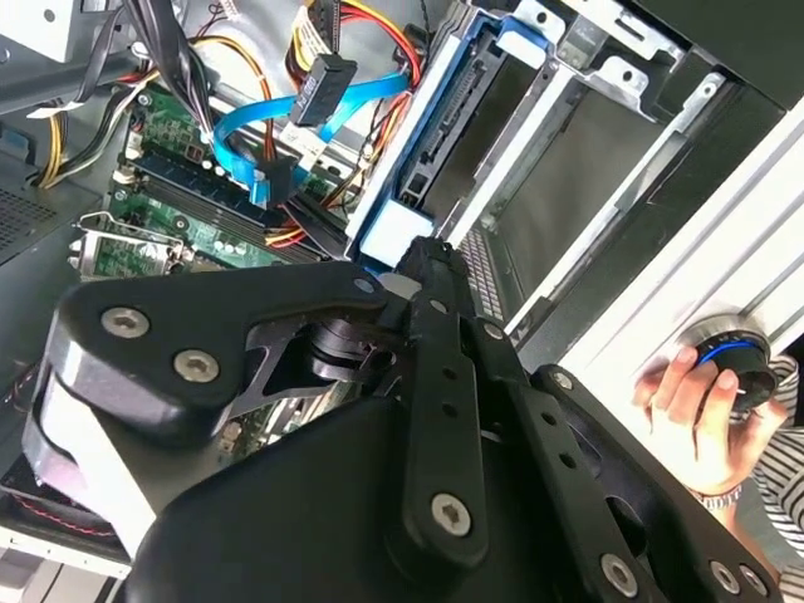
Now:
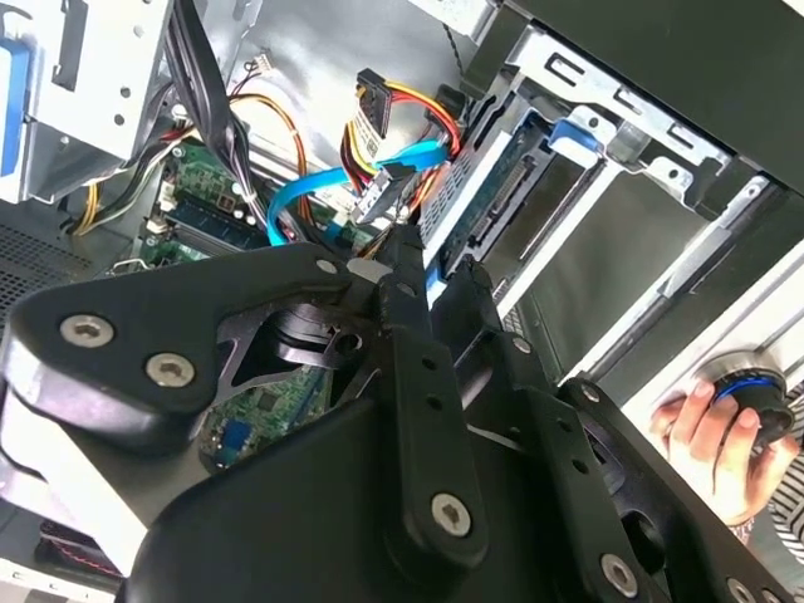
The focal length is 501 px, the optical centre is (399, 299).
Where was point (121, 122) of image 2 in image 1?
[51, 18]
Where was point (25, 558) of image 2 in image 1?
out of view
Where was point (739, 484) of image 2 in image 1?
[720, 447]
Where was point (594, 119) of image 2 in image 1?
[542, 14]
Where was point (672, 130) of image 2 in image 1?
[621, 18]
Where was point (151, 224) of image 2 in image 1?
[117, 174]
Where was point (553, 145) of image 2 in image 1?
[500, 42]
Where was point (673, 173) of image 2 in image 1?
[627, 76]
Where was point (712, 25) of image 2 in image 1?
out of view
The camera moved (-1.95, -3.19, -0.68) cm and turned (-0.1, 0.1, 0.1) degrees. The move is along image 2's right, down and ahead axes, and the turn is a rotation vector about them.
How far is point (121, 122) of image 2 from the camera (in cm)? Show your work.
In image 1: (51, 18)
Lens distortion: small
With the camera's turn undone = (51, 18) rotated by (0.1, -0.1, -0.1) degrees = (49, 17)
Disparity in y = 17 − 122 = -105 px
Pixels from centre = 17 − 299 = -282 px
Depth = (focal length × move down − pixels from centre × move ahead) / disparity = (501 × (-3.19) − (-282) × (-0.68)) / (-105) = (-1598.19 − 191.76) / (-105) = -1789.95 / (-105) = 17.0 cm
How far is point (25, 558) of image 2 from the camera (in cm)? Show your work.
In image 1: out of view, so can't triangulate
Depth by eye ≈ 30.8 cm
